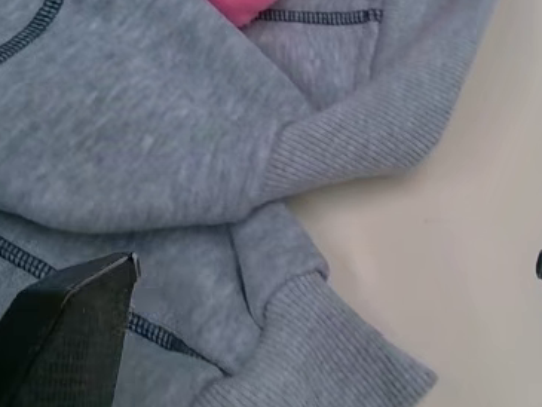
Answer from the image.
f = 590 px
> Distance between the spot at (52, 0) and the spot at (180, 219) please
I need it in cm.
8.0 cm or so.
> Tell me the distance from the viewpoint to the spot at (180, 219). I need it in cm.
It's about 17.2 cm away.
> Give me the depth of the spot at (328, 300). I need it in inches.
Looks like 6.5 in.
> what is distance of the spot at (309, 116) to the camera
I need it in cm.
Roughly 18.5 cm.
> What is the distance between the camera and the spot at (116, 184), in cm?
17.1 cm from the camera.
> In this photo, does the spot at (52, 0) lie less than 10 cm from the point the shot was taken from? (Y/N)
N.
